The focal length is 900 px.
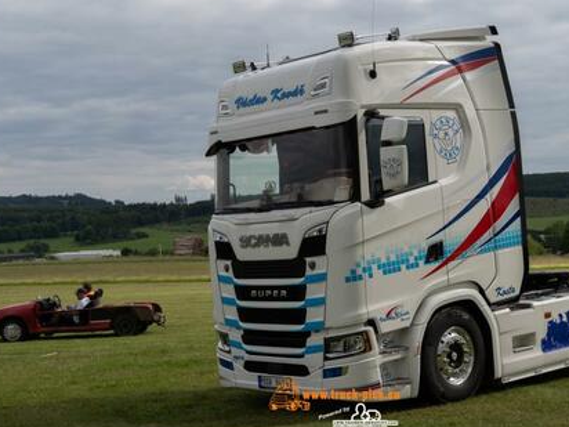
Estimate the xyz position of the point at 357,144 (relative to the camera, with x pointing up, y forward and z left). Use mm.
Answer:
(749, 9667, -786)

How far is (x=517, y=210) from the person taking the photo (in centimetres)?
1119

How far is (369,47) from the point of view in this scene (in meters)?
10.2

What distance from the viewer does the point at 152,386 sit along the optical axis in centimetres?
1341

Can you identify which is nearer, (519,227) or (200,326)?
(519,227)

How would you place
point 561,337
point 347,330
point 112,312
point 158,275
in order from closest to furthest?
point 347,330 → point 561,337 → point 112,312 → point 158,275

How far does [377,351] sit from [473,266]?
5.86 ft

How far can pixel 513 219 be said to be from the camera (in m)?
11.1

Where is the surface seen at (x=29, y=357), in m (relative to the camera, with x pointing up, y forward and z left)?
(-2.93, 18.60, 5.18)

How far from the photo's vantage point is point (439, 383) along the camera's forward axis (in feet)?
32.9

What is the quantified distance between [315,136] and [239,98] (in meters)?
1.60

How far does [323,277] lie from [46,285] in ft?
192

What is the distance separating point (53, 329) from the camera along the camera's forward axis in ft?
80.0

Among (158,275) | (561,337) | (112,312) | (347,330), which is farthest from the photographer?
(158,275)

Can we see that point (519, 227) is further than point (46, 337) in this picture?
No

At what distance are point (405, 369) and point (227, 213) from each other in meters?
2.87

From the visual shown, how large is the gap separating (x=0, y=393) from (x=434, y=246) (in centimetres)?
714

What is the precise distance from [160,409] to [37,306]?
14.0 m

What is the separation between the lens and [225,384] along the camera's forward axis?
35.9 ft

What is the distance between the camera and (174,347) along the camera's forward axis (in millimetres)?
18559

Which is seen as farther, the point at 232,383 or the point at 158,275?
the point at 158,275

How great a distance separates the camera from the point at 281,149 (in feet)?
34.3

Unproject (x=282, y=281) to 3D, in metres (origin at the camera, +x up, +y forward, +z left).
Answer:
(-0.75, 9.92, 0.02)
